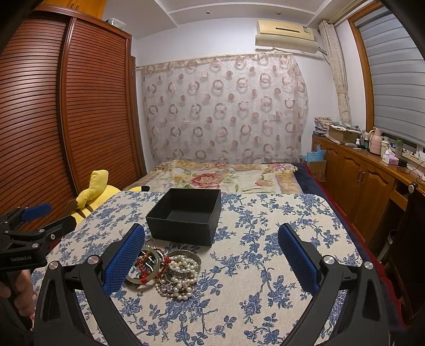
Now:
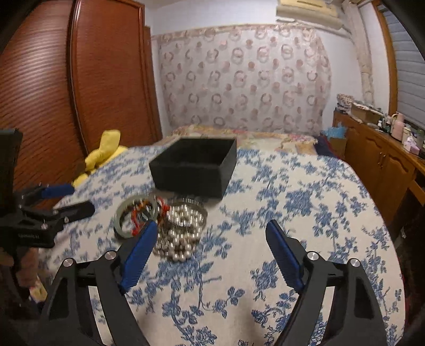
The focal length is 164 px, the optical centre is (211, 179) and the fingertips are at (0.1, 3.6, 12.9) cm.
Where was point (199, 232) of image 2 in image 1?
[196, 276]
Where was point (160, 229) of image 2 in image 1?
[163, 276]
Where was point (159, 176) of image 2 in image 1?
[155, 228]
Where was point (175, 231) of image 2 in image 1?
[176, 277]
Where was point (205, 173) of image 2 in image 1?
[196, 226]
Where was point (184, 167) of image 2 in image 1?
[177, 222]
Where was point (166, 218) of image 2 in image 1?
[168, 267]
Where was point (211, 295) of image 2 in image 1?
[212, 323]
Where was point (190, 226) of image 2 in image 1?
[188, 272]
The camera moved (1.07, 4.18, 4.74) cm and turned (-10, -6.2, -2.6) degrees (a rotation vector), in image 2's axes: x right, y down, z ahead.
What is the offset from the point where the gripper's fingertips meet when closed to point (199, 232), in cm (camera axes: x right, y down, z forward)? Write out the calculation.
In image 1: (196, 276)
Lens distortion: too large to triangulate
Estimated depth ≈ 19.9 cm
Right of the camera ≈ -1.5 cm
Down from the camera ≈ 6.6 cm
Offset = (right, down, depth) − fingertips = (-1.5, 6.6, 19.9) − (0.1, 3.6, 12.9) = (-1.6, 3.0, 7.0) cm
Is that point where the fingertips would close? no
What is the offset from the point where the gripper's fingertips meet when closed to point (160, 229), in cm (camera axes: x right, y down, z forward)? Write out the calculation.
In image 1: (163, 276)
Lens distortion: too large to triangulate
Estimated depth ≈ 19.7 cm
Right of the camera ≈ -6.6 cm
Down from the camera ≈ 6.5 cm
Offset = (right, down, depth) − fingertips = (-6.6, 6.5, 19.7) − (0.1, 3.6, 12.9) = (-6.7, 2.9, 6.8) cm
Is that point where the fingertips would close? no
